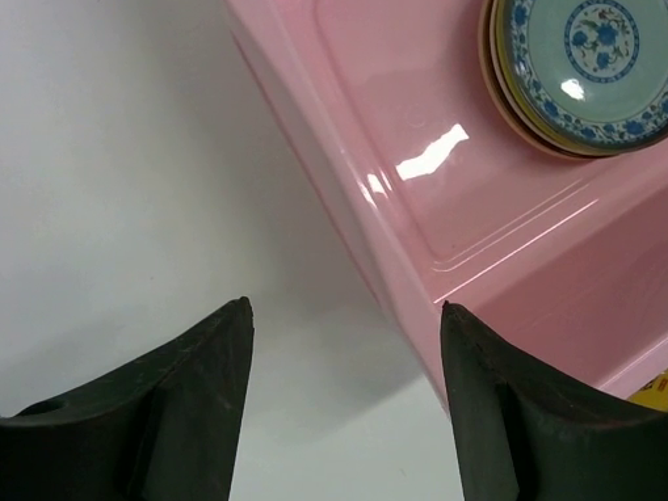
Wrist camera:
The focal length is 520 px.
**Question:** How much distance separates the camera from the bin at (538,238)? Round it. Tell me briefly.
**Answer:** The depth of the bin at (538,238) is 0.35 m.

**Question:** How far back from the lens is pixel (181,257)? Round it. Tell me briefly.
**Answer:** The camera is separated from pixel (181,257) by 0.32 m.

**Question:** quick q: pixel (459,211) under 0.2 m from the cam? Answer yes or no.
**Answer:** No

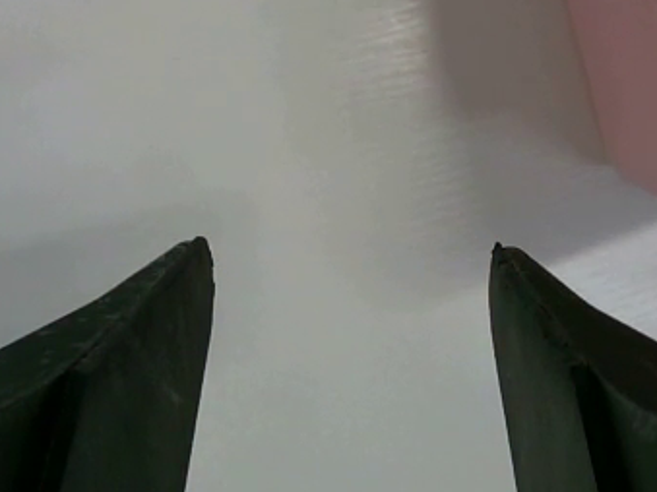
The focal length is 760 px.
**Question:** How much distance separates the camera from pixel (218,429)? Round it. Tell me briefly.
**Answer:** The depth of pixel (218,429) is 0.33 m.

**Question:** How far back from the lens is pixel (105,192)? Round it. Tell me briefly.
**Answer:** The camera is separated from pixel (105,192) by 0.30 m.

**Question:** quick q: pixel (469,66) under 0.4 m from the cam? Answer yes or no.
**Answer:** Yes

